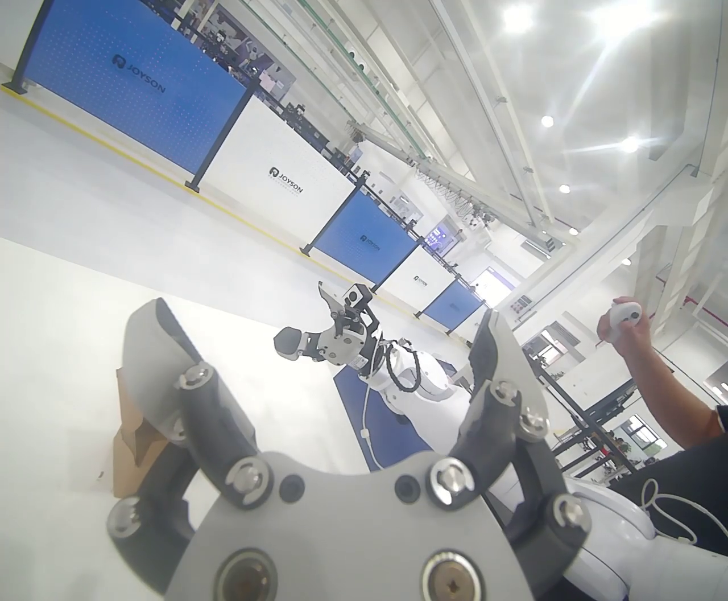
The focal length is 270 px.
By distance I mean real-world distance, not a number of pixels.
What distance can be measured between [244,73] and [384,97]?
3630 millimetres

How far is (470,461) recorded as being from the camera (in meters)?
0.067

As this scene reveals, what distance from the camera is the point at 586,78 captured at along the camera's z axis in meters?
3.304

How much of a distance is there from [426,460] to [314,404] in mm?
667

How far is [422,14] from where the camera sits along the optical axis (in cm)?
357.0

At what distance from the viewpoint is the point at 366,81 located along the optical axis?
4.703 m

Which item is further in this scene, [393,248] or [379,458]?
[393,248]

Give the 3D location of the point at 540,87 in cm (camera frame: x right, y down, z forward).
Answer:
(273.6, -312.6, 375.4)

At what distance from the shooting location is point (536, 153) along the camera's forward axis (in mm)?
4877

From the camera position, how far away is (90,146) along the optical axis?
1.986 meters

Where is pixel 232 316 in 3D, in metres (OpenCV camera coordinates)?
(-0.317, 0.041, 0.710)

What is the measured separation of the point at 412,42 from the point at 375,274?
3.724 metres

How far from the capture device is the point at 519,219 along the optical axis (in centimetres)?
578.1

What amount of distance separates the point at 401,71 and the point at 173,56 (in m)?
4.173

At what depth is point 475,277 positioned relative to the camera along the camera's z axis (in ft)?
21.565

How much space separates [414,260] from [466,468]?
4490 mm

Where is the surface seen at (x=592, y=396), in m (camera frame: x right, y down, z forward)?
(4.989, 2.012, 5.423)

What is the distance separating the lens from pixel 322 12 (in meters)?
3.897

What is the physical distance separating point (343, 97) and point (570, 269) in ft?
17.917

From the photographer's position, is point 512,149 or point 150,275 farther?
point 512,149

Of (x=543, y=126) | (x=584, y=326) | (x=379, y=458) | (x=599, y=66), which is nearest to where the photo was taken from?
(x=379, y=458)

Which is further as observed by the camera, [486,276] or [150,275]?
[486,276]

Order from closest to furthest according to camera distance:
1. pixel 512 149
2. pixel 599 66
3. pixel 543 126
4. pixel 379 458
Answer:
pixel 379 458 < pixel 599 66 < pixel 543 126 < pixel 512 149
